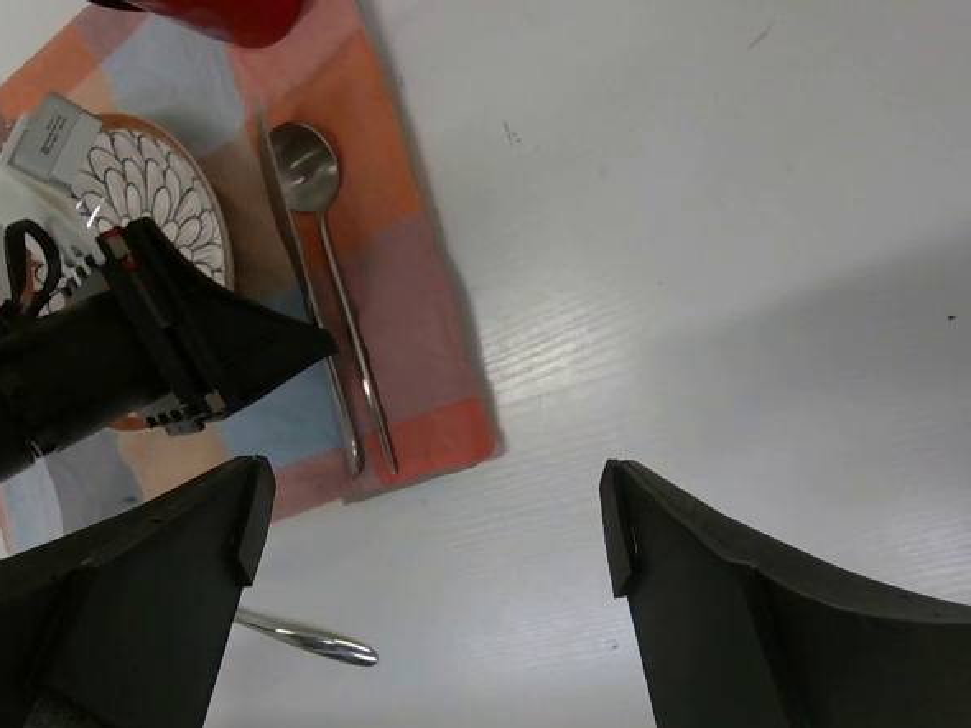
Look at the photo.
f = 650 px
In the direction the gripper is pointing, how far off is the shiny steel utensil at (x=306, y=163) (centimeters)? Answer in JSON.
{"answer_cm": 26.3}
Determine the left-right offset of the shiny steel utensil at (x=306, y=163) from the fingertips. Report lengths in centimeters. Answer in JSON. Count right as positive.
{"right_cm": -8.5}
